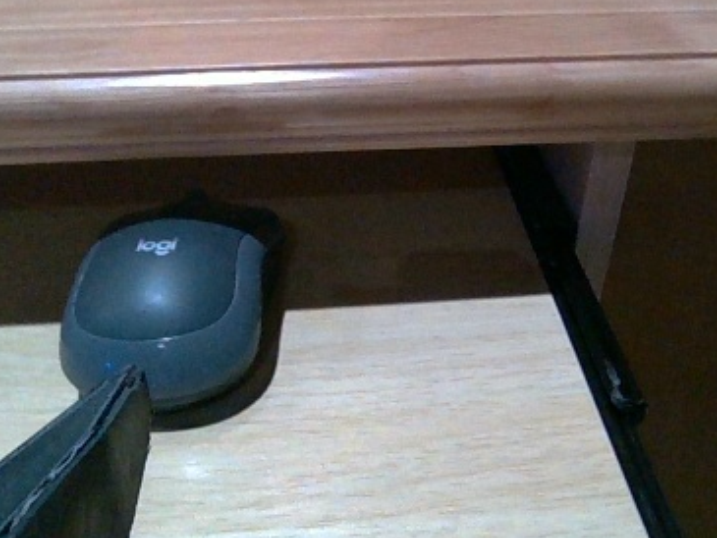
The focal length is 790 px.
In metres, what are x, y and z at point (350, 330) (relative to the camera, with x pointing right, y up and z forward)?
(-0.002, -0.019, 0.248)

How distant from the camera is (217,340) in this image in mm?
209

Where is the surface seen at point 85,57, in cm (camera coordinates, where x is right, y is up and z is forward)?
(-7.8, 6.0, 22.3)

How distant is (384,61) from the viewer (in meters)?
0.21

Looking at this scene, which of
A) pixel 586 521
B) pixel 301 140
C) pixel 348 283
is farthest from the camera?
pixel 348 283

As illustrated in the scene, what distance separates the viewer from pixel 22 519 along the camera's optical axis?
75 millimetres

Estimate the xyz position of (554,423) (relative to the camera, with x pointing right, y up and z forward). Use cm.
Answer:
(5.3, -4.1, 21.1)

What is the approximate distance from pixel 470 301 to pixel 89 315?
11.7cm

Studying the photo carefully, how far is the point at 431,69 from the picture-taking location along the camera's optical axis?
213 mm

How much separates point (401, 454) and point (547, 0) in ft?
0.53

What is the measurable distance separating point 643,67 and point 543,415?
3.97 inches

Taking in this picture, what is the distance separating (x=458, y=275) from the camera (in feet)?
0.88

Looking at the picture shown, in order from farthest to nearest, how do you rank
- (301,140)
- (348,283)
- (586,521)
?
(348,283) → (301,140) → (586,521)

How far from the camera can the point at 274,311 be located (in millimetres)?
258

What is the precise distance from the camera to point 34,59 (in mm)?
222

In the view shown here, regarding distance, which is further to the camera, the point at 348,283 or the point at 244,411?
the point at 348,283

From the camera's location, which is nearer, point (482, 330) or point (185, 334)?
point (185, 334)

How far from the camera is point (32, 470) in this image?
0.08m

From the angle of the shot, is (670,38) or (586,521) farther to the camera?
(670,38)

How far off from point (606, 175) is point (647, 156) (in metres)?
0.01

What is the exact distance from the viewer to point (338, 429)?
0.21 metres

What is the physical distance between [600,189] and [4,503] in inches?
8.69

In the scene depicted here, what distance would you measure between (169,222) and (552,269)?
12.6 centimetres
